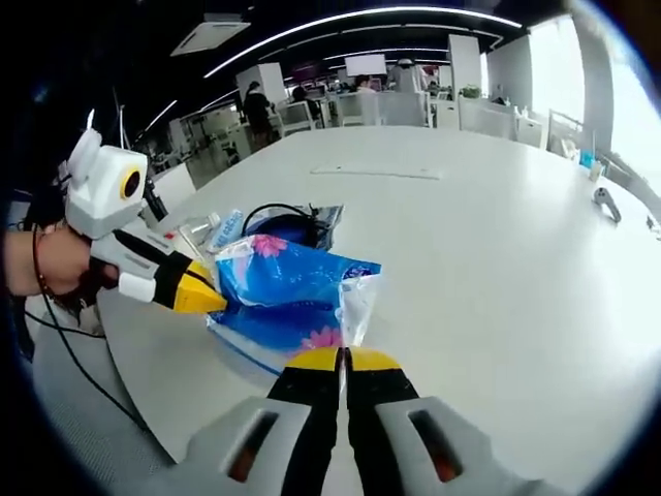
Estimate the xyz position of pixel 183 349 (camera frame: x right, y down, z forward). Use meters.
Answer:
(-0.188, 0.118, 0.192)

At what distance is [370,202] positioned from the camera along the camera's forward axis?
1.186ft

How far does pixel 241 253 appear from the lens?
18.5 cm

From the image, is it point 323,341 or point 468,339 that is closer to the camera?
point 323,341

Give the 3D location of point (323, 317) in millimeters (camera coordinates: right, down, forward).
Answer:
(-11, 45, 146)

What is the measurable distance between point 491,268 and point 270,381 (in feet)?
0.883

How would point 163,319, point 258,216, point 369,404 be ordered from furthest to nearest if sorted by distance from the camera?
point 258,216, point 163,319, point 369,404

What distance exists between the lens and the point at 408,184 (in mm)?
394

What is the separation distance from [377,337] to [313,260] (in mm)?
90

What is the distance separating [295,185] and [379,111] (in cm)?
137.5

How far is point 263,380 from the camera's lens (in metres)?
0.164

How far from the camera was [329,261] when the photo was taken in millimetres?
183

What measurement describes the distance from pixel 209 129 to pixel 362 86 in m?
4.204

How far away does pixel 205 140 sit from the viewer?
416.1 cm

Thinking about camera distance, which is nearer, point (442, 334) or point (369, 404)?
point (369, 404)

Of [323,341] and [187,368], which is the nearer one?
[323,341]

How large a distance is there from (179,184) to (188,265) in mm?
2055

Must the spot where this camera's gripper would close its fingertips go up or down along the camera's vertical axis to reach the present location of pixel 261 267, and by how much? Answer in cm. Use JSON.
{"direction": "up", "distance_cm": 4.2}

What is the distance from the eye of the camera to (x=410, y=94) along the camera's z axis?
4.059ft

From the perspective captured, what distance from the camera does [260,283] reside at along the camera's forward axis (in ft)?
0.584

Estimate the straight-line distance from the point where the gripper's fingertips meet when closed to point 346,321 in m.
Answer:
0.017

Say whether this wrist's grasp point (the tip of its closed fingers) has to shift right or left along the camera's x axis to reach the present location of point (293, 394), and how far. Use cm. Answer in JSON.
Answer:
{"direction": "left", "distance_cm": 2.8}

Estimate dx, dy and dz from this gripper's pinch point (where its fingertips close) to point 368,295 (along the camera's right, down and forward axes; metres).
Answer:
(0.009, -0.025, 0.025)

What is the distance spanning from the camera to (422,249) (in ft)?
0.847

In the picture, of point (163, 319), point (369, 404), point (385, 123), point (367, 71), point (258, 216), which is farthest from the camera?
point (367, 71)

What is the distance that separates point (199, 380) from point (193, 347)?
0.046m

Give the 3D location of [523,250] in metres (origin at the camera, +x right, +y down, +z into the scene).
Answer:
(0.255, -0.002, 0.224)
